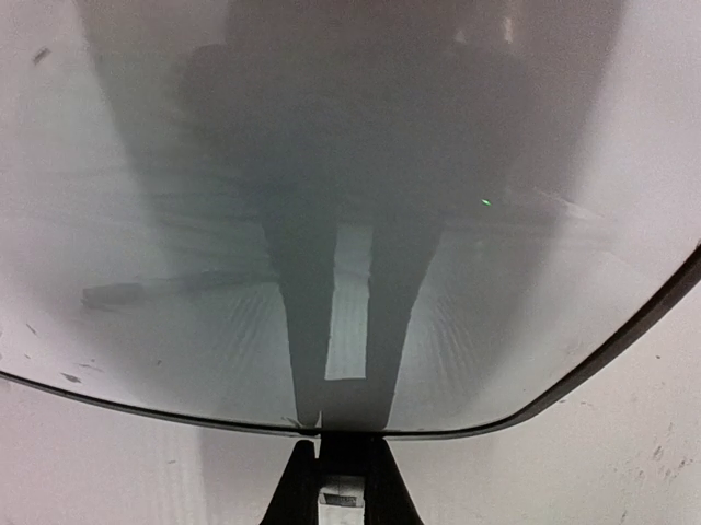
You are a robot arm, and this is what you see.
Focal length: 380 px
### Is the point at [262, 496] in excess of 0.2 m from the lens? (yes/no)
No.

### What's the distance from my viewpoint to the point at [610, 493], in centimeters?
Maybe 11.5 cm.

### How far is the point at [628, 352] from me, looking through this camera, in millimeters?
The point at [628, 352] sits about 125 mm away.

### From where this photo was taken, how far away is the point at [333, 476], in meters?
0.081 m from the camera.

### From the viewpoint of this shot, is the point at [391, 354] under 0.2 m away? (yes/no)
Yes.

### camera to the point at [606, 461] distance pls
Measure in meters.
That's 0.118 m.

